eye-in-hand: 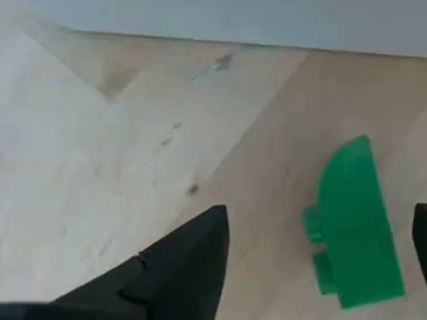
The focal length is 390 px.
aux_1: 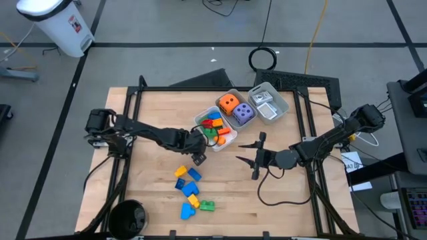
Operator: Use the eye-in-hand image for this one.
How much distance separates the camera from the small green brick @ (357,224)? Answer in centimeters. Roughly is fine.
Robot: 11
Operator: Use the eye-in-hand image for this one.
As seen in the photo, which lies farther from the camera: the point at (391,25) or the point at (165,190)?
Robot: point at (165,190)
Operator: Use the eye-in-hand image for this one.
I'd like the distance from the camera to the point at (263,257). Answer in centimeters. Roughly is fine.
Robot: 14
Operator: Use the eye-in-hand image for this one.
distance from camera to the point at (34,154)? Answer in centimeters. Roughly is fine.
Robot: 16
